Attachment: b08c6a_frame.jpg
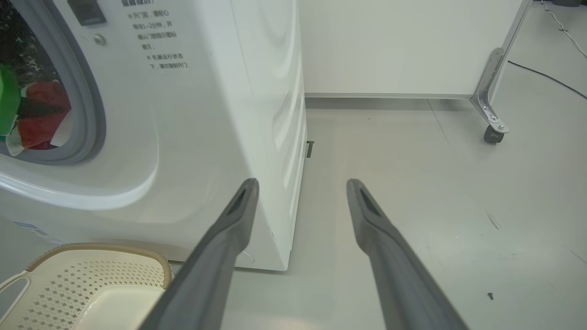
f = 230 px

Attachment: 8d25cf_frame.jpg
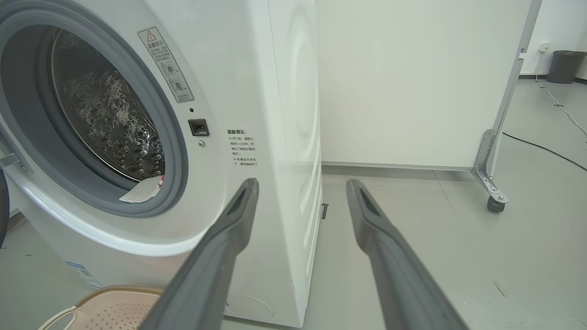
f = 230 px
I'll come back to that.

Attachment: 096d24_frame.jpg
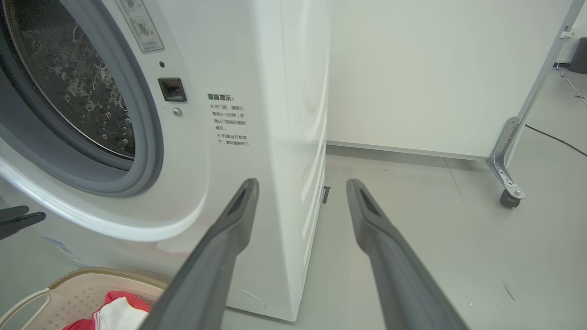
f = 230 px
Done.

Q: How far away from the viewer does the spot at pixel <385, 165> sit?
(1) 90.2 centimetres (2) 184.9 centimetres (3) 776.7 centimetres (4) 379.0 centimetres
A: 1
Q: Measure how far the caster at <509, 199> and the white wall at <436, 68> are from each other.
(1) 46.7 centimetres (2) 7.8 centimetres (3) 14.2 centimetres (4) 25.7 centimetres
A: 1
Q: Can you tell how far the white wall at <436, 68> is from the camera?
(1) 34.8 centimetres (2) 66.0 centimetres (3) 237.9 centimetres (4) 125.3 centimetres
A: 2
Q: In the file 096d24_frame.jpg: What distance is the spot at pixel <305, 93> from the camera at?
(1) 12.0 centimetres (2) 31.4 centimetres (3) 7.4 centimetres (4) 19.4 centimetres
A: 2
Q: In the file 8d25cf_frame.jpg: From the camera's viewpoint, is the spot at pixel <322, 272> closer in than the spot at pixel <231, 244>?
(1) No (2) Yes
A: 1
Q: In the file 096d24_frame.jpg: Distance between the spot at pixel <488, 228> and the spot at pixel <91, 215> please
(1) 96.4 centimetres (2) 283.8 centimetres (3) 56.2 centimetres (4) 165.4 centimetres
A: 1
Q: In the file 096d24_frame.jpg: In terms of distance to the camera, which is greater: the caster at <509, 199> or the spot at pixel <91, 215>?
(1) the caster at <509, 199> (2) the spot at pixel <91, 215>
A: 1
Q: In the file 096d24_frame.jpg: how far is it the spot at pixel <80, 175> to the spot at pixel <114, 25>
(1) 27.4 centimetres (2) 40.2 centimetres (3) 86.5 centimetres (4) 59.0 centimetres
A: 1
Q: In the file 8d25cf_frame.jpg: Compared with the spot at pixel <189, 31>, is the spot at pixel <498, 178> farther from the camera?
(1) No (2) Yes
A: 2
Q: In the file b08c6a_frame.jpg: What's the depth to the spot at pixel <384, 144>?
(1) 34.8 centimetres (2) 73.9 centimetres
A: 2
